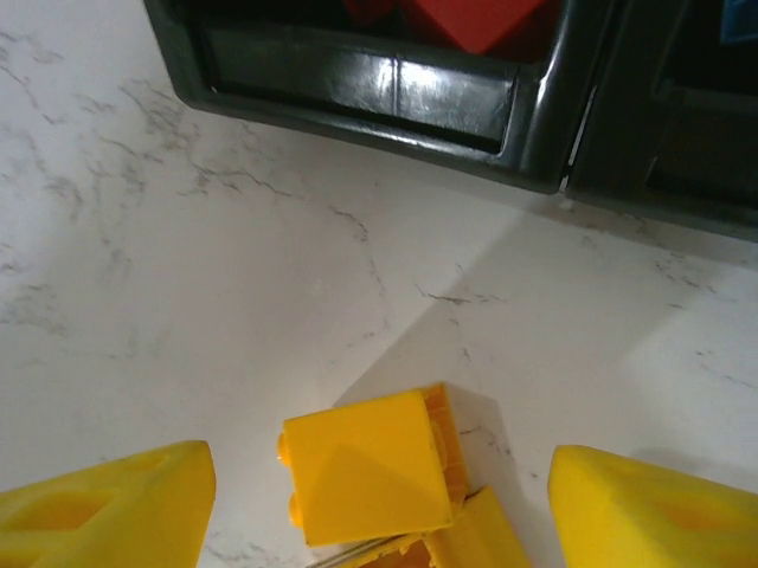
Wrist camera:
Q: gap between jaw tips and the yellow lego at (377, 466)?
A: 20 millimetres
